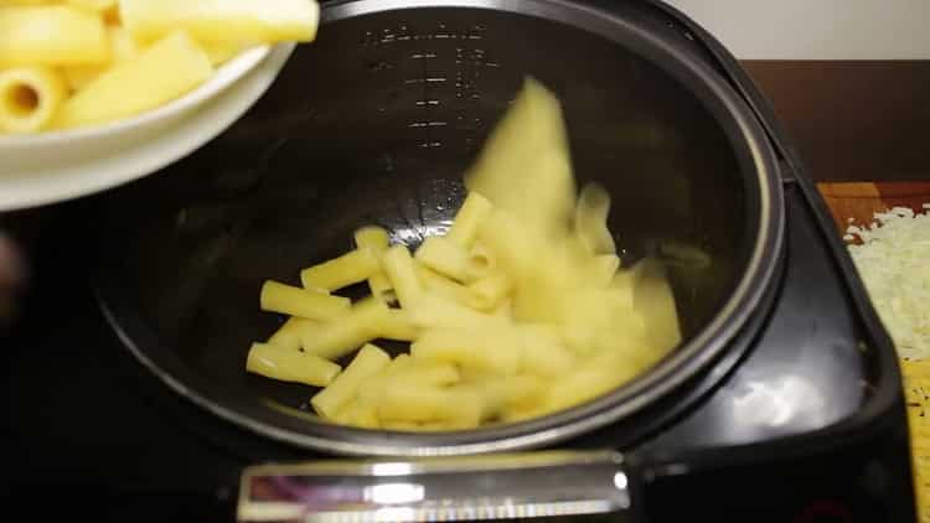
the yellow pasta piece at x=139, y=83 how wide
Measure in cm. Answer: Best guess: 1.4 cm.
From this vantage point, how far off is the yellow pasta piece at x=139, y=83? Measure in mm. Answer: Maybe 366 mm.
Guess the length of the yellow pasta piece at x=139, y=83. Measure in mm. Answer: Probably 43 mm.
